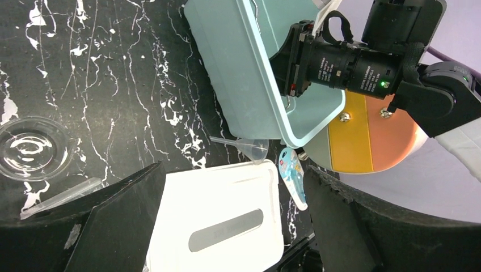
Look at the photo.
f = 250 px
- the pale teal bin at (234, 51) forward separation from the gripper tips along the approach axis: 23.4 centimetres
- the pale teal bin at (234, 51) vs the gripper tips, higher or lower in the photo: higher
